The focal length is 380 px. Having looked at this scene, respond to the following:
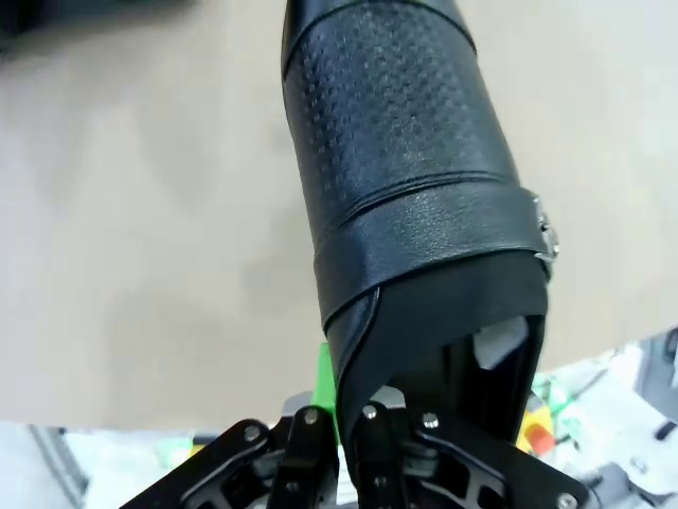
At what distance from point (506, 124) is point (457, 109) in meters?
0.256

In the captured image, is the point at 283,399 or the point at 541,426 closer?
the point at 283,399

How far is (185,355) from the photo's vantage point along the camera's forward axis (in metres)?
0.333

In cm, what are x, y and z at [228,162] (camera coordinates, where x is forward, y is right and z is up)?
(29.5, -9.2, 7.9)

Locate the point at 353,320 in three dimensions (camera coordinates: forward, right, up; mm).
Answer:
(100, 3, -16)

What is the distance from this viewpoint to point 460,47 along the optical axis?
0.115 m

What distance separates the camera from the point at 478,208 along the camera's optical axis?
0.095 m

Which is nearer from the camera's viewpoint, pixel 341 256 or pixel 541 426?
pixel 341 256

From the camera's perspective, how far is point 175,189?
0.966 feet

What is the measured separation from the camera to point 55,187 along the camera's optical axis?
0.275m

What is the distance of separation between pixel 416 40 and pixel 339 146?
4.5cm

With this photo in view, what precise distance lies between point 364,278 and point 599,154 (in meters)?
0.379

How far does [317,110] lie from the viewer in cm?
11.6

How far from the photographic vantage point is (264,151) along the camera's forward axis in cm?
29.7

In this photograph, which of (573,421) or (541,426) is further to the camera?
(573,421)

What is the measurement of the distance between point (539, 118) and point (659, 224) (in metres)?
0.242

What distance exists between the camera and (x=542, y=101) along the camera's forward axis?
0.315m

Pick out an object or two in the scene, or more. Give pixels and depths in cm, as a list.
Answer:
- shoe [403,179]: 10.0 cm
